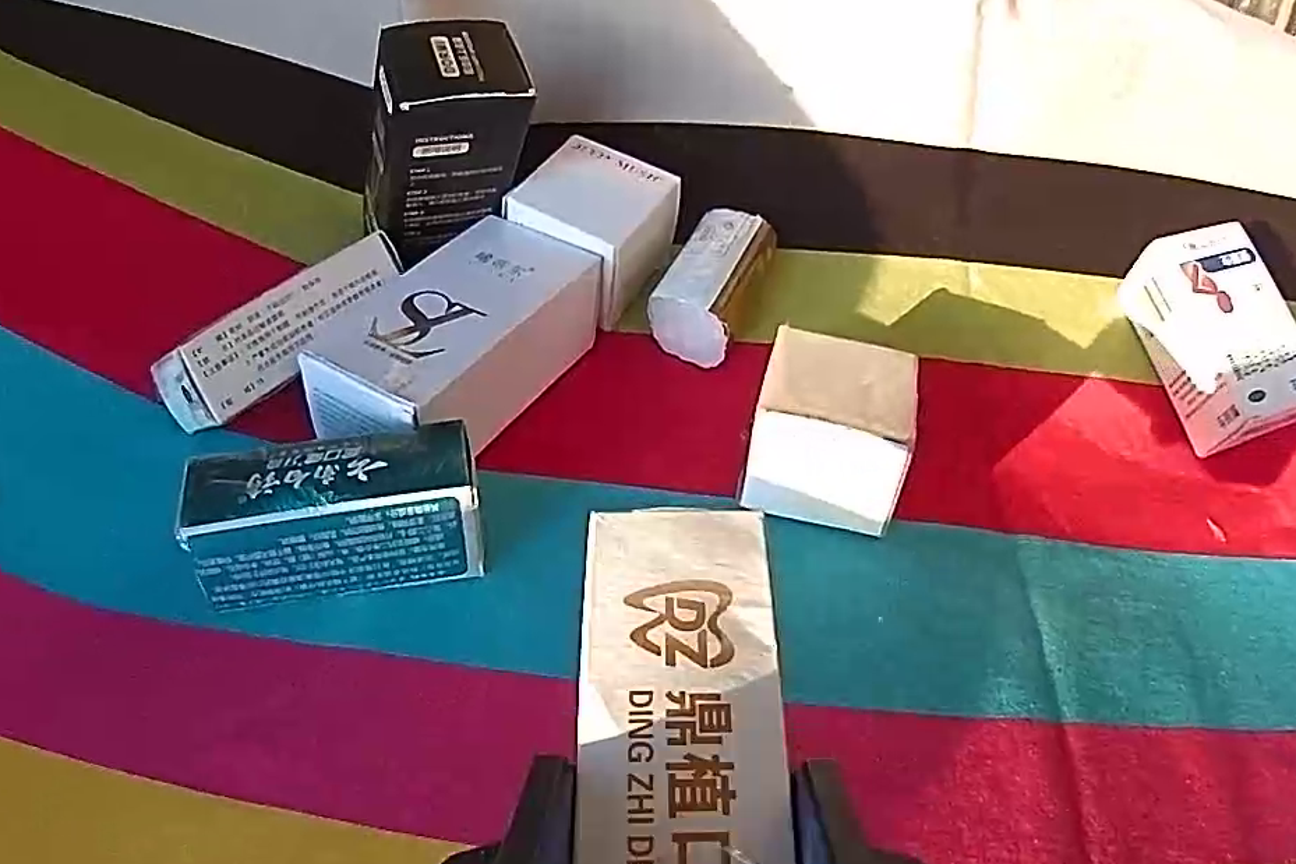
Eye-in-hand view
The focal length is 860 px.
1. Which way should the black emblem be pushed to move it toward the nearest side edge of the photo, right or left?
Left.
2. Does a rightward nudge carry the black emblem toward the centre or away from the centre of the image?
Toward the centre.
3. A card covers exactly one half of the image, left or right. Which half must it be if the upright black box near (449,126) is hidden?
Left.
